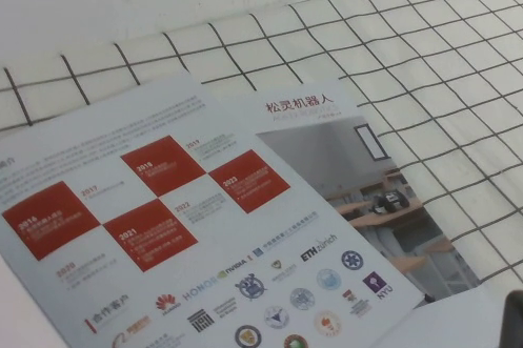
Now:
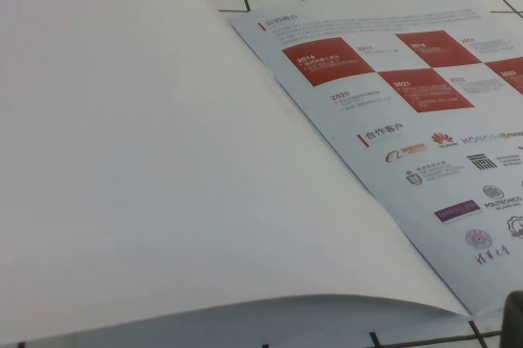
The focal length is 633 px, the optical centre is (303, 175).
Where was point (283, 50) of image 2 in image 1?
[3, 214]
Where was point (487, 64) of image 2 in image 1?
[211, 174]
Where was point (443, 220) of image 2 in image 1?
out of view
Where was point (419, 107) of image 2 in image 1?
[144, 264]
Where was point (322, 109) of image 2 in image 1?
[49, 293]
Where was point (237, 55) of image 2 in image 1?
out of view
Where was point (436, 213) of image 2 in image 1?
out of view
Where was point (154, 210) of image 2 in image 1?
out of view
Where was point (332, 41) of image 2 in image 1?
[53, 190]
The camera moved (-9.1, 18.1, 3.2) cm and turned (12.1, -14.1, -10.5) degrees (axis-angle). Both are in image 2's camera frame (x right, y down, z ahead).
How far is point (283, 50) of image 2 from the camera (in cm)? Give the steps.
Same point in image 1: (3, 214)
Lens distortion: small
Without the rotation = (3, 214) rotated by (-12.1, 14.1, 10.5) degrees = (158, 304)
Shift in y = 304 - 50 = 254 px
Pixels from centre = 304 - 175 = 129 px
Depth = (focal length * move down - pixels from centre * move ahead) / shift = (633 * 18.1 - 129 * 3.2) / 254 = (11457.3 - 412.8) / 254 = 11044.5 / 254 = 43.5 cm
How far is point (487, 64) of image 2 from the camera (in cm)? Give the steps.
Same point in image 1: (211, 174)
Lens distortion: small
Without the rotation = (211, 174) rotated by (-12.1, 14.1, 10.5) degrees = (356, 306)
Shift in y = 306 - 64 = 242 px
Pixels from centre = 306 - 175 = 131 px
Depth = (focal length * move down - pixels from centre * move ahead) / shift = (633 * 18.1 - 131 * 3.2) / 242 = (11457.3 - 419.2) / 242 = 11038.1 / 242 = 45.6 cm
